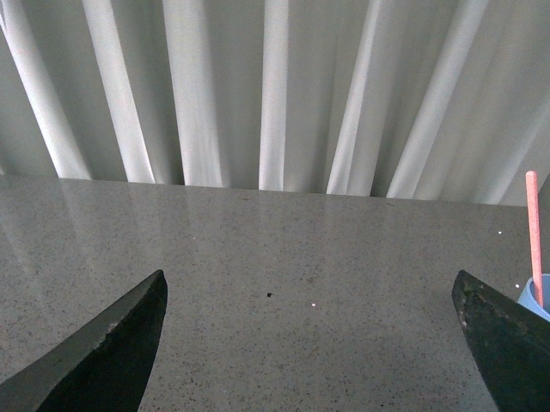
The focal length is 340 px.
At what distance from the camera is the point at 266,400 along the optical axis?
0.33 m

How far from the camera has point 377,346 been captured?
389mm

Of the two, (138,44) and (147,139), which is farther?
(147,139)

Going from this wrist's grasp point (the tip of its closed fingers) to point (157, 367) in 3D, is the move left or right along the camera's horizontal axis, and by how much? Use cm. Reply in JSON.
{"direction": "left", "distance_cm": 13.2}

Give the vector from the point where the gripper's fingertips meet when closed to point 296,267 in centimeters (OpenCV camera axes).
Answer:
(2.2, 6.0, 39.6)

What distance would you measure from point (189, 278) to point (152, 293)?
1.307 ft

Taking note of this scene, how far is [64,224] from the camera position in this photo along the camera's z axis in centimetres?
57.0

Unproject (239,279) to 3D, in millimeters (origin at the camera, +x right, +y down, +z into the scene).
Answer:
(-49, 94, 474)

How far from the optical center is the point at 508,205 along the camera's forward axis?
66.5cm

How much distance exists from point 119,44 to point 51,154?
0.28 meters

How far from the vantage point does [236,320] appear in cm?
41.4

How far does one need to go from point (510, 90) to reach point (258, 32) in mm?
425

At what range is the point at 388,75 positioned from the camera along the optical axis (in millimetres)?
542

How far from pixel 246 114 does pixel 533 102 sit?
0.48 metres

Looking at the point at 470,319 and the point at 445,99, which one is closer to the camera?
the point at 470,319

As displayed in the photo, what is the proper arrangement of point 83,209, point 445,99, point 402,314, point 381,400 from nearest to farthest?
point 381,400 → point 402,314 → point 445,99 → point 83,209

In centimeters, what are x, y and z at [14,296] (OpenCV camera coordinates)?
(-33.3, 10.9, 43.4)

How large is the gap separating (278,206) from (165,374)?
0.36 metres

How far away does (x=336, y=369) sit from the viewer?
0.36 m

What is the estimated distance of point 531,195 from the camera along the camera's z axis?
11.30 inches

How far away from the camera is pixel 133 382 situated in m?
0.08

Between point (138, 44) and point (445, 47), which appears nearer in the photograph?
point (445, 47)

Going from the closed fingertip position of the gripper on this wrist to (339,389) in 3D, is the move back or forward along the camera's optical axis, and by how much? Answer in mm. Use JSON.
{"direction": "forward", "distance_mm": 243}

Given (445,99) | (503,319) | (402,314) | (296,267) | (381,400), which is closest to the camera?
(503,319)

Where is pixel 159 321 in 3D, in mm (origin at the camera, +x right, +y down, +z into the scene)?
(-32, 30, 94)

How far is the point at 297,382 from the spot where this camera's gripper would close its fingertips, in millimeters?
293

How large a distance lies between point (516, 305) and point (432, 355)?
34.9 centimetres
